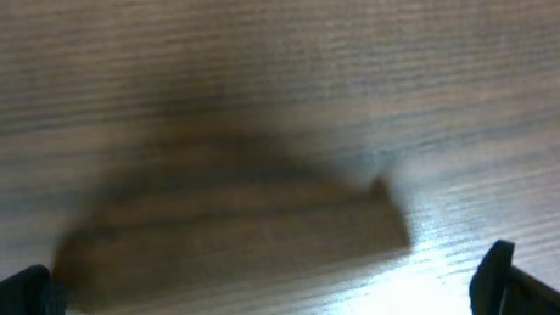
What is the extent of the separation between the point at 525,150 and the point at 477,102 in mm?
22

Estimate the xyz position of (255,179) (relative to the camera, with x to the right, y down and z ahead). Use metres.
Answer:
(-0.007, 0.006, 0.106)

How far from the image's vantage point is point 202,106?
0.101m

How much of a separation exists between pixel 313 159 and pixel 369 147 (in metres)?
0.017

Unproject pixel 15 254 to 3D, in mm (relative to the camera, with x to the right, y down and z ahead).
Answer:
(-66, 24, 93)

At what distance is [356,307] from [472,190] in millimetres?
49

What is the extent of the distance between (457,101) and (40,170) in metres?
0.115

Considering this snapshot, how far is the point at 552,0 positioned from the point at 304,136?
87 millimetres

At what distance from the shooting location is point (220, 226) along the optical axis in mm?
105

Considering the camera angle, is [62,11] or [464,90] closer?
[62,11]

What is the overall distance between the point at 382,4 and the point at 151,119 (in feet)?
0.230

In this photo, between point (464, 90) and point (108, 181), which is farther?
point (464, 90)

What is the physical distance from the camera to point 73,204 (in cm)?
9.5

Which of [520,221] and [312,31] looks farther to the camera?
[520,221]

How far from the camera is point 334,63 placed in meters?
0.108

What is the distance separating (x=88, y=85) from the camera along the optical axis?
93 millimetres

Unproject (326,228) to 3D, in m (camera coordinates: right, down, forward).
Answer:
(0.013, 0.020, 0.113)

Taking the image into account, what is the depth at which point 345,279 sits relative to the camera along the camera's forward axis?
116 millimetres

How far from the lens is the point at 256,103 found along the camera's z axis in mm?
104

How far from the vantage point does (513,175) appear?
0.126m

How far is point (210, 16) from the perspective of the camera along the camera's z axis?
99mm
